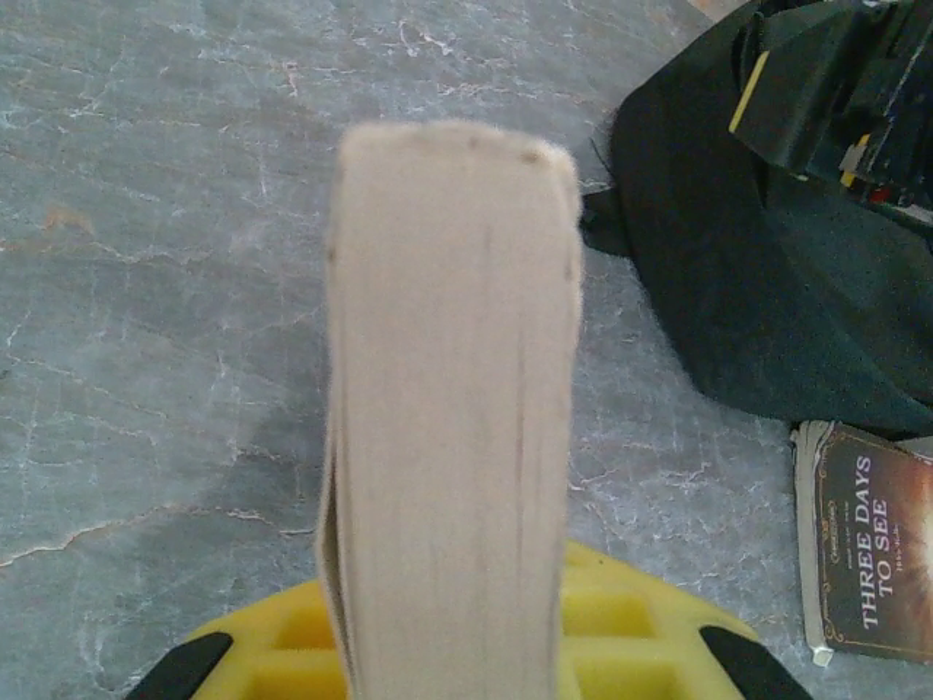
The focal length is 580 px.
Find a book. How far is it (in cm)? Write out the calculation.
Position in the image: (455, 261)
Endpoints: (330, 408), (569, 417)
Size in pixels = √((569 − 330)² + (417 − 408)²) = 239 px
True size ≈ 1.9 cm
Depth = focal length × true size / size in pixels = 580 × 1.9 / 239 = 4.6 cm
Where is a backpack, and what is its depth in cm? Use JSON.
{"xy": [789, 290], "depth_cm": 30.7}
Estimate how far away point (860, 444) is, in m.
0.395
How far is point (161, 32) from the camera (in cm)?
29.0
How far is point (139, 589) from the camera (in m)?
0.220
